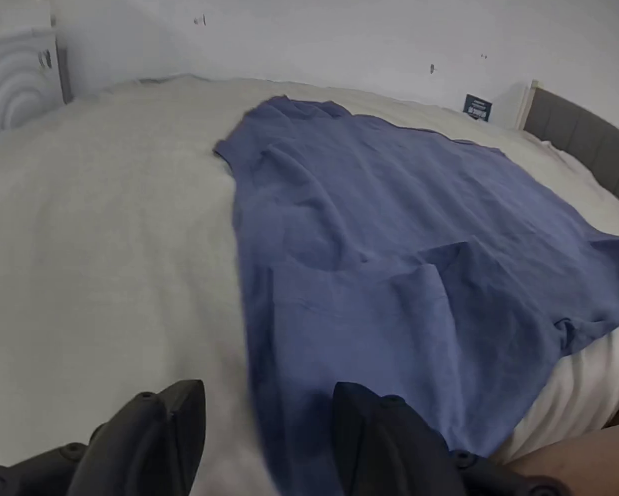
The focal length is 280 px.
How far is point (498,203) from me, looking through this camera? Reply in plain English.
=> The estimated depth of point (498,203) from the camera is 13 in.
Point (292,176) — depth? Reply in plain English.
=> Point (292,176) lies at roughly 10 in from the camera.
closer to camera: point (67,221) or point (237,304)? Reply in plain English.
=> Between point (67,221) and point (237,304), the one that comes first in depth is point (237,304).
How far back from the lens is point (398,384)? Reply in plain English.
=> Looking through the camera, point (398,384) is about 5 in away.
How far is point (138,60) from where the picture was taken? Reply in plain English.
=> Point (138,60) sits 33 in from the camera.
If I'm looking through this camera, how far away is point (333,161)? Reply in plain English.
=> Point (333,161) appears at a camera distance of 12 in.
